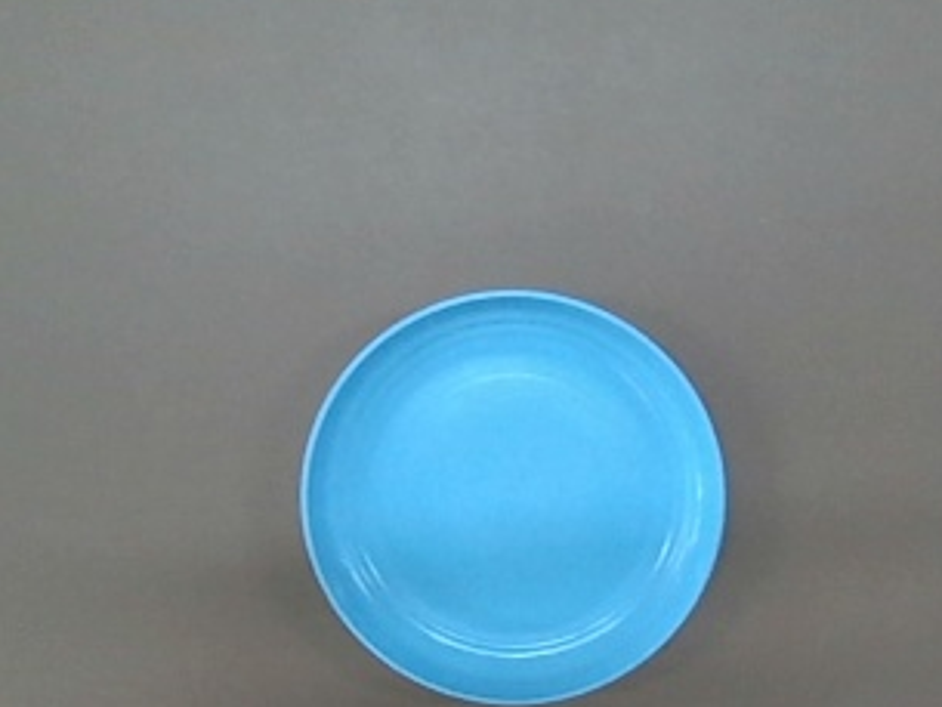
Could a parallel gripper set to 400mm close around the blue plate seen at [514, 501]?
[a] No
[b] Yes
b
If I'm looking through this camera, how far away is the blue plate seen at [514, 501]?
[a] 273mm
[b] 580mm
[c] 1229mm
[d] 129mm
b
